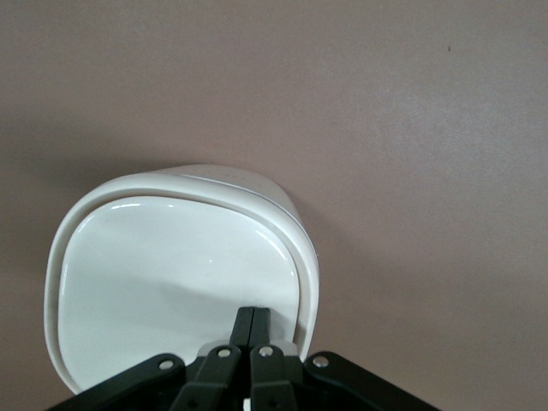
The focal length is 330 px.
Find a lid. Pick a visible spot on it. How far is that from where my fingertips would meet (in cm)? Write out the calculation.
Where the fingertips would meet: at (257, 319), depth ≈ 15.5 cm
Lid: at (158, 256), depth ≈ 14.2 cm
Forward = object depth − fingertip depth = 14.2 − 15.5 = -1.3 cm
Right of the fingertips ≈ -4.2 cm
Down from the fingertips ≈ -3.2 cm
Total distance = √(forward² + right² + down²) = √((-1.3)² + (-4.2)² + (-3.2)²) = 5.4 cm
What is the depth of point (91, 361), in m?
0.156
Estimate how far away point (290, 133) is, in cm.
26.2
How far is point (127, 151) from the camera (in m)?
0.265
